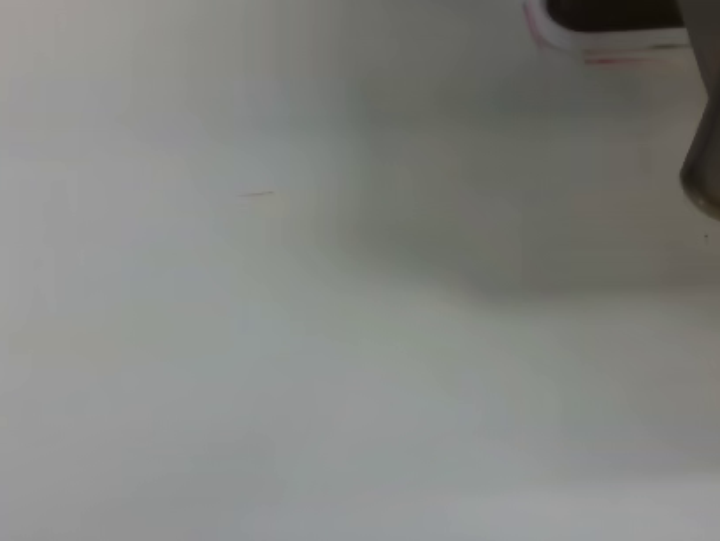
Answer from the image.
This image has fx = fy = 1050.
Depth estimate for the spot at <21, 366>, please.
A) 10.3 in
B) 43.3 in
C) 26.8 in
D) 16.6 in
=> A
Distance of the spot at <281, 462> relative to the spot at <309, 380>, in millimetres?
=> 22 mm
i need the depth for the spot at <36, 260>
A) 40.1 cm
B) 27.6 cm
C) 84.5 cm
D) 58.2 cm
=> B
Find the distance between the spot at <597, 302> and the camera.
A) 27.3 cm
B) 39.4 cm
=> A
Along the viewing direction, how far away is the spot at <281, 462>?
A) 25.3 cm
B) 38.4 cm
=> A
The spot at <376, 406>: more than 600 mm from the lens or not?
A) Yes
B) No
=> B
